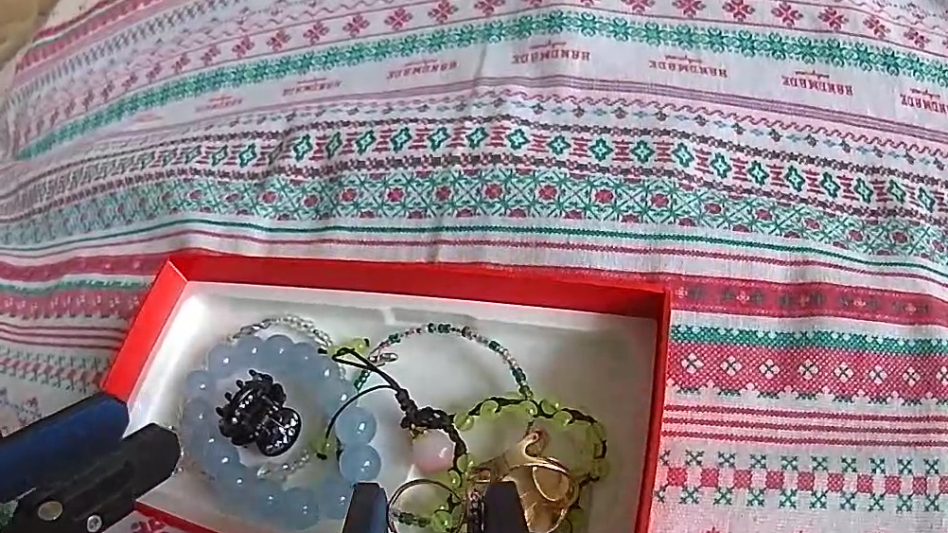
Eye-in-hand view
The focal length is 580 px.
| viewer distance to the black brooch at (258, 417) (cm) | 17 |
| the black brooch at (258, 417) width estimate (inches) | 1 |
